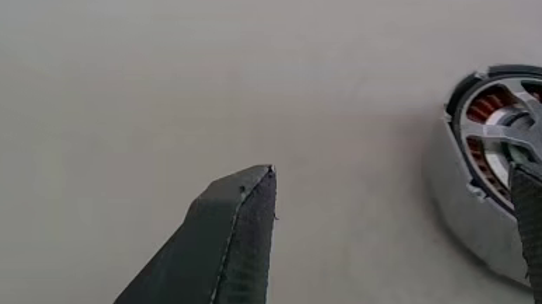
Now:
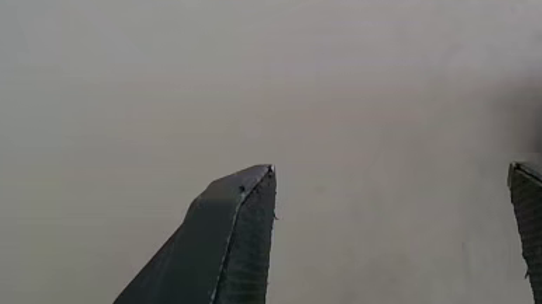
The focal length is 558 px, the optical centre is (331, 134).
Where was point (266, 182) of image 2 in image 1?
on the gripper
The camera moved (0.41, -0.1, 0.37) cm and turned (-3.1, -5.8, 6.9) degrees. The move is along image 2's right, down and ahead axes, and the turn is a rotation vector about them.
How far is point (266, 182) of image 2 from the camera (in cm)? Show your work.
Same point in image 1: it moves with the camera, so can't triangulate
Depth by eye: about 9.9 cm
